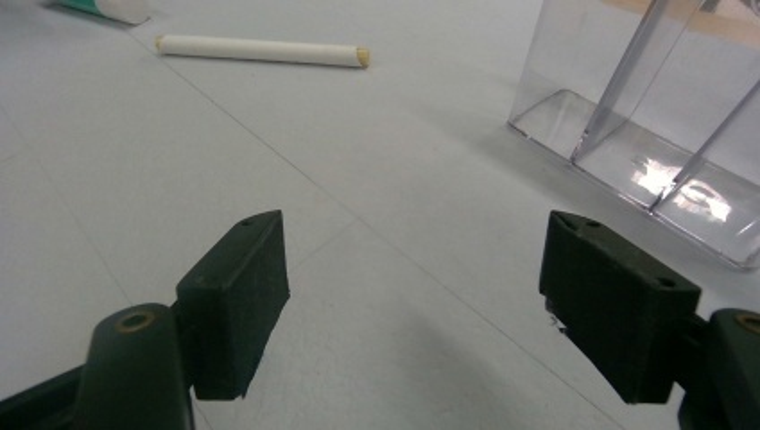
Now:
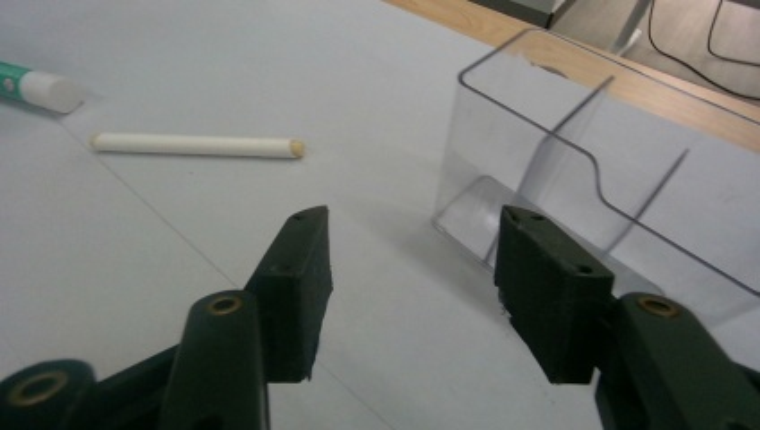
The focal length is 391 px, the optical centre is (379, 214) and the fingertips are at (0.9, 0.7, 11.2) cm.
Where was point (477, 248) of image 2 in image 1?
[560, 149]
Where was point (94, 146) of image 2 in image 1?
[159, 47]
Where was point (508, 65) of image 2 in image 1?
out of view
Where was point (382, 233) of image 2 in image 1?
[453, 133]
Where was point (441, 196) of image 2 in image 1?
[517, 105]
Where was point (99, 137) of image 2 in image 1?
[164, 38]
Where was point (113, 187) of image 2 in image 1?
[175, 82]
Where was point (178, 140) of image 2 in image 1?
[242, 43]
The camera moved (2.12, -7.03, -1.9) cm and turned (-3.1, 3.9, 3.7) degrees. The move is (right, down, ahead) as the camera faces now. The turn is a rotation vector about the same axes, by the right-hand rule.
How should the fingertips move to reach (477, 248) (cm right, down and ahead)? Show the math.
In image 1: (560, 149)
Lens distortion: small
Without the rotation = (560, 149) rotated by (3.1, -3.9, -3.7) degrees = (525, 119)
Shift in y = 119 − 248 = -129 px
Pixels from centre = 119 − 214 = -95 px
Depth = (focal length × move down − pixels from centre × move ahead) / shift = (391 × (-7.03) − (-95) × (-1.9)) / (-129) = (-2748.73 − 180.5) / (-129) = -2929.23 / (-129) = 22.7 cm
Right of the camera = (x − centre x) × depth / focal length = (477 − 379) × 22.7 / 391 = 5.7 cm
Down from the camera = (y − centre y) × depth / focal length = (248 − 214) × 22.7 / 391 = 2.0 cm
Offset = (right, down, depth) − fingertips = (5.7, 2.0, 22.7) − (0.9, 0.7, 11.2) = (4.8, 1.3, 11.5) cm
Is that point where the fingertips would close? no
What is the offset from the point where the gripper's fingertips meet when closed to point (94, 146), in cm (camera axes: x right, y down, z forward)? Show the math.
In image 1: (159, 47)
Lens distortion: small
Without the rotation = (159, 47) rotated by (3.1, -3.9, -3.7) degrees = (104, 30)
Shift in y = 30 − 146 = -116 px
Pixels from centre = 30 − 214 = -184 px
Depth = (focal length × move down − pixels from centre × move ahead) / shift = (391 × (-7.03) − (-184) × (-1.9)) / (-116) = (-2748.73 − 349.6) / (-116) = -3098.33 / (-116) = 26.7 cm
Right of the camera ≈ -19.7 cm
Down from the camera ≈ -4.7 cm
Offset = (right, down, depth) − fingertips = (-19.7, -4.7, 26.7) − (0.9, 0.7, 11.2) = (-20.6, -5.4, 15.5) cm
Is that point where the fingertips would close? no
